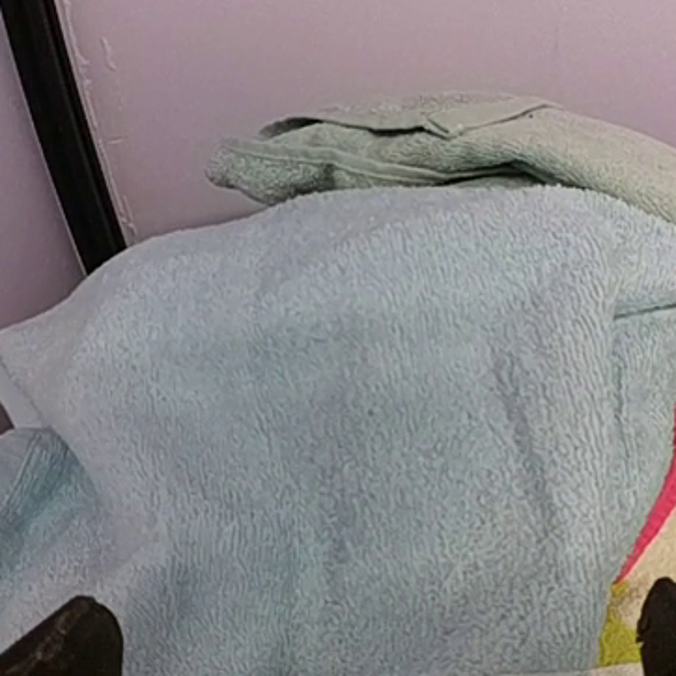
the pale green towel seen at (426, 139) lateral offset relative to the gripper (centimetres):
right by 2.0
the pale green towel seen at (426, 139) vertical alignment error from the gripper's centerline, hand camera (centimetres):
up by 4.3
the light blue towel seen at (342, 437) from gripper fingertips (centimetres):
6.5
